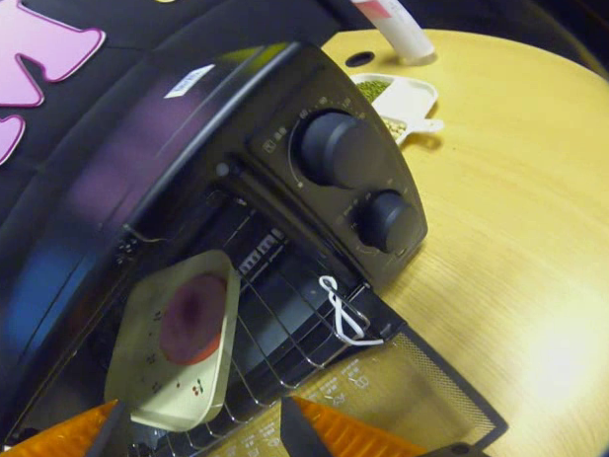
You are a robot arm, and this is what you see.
Verify: the point at (336, 389) has smaller depth from the camera than the small white dish located at (397, 101). Answer yes or no.
Answer:
Yes
Of the pale rectangular plate located at (176, 370) and the black toaster oven located at (190, 164), which sits deeper in the scene? Use a full sentence.
Answer:
Comparing the black toaster oven located at (190, 164) and the pale rectangular plate located at (176, 370), the more distant object is the pale rectangular plate.
Compute the depth of the point at (387, 454) in camera coordinates. Use a full sentence.
Answer:
From the viewpoint of this photo, the point at (387, 454) is 82 mm away.
please estimate depth for the point at (30, 106)
Use a full sentence.
Answer:
From the lens, the point at (30, 106) is about 396 mm away.
When you look at this picture and think about how far things are from the camera, which would you say is nearer, the point at (374, 237) or the point at (324, 169)? Use a full sentence.
Answer:
Between the point at (324, 169) and the point at (374, 237), the nearer to the camera turns out to be the point at (324, 169).
What's the depth of the point at (247, 188) in this frame? Use a full sentence.
Answer:
In this image, the depth of the point at (247, 188) is roughly 127 mm.
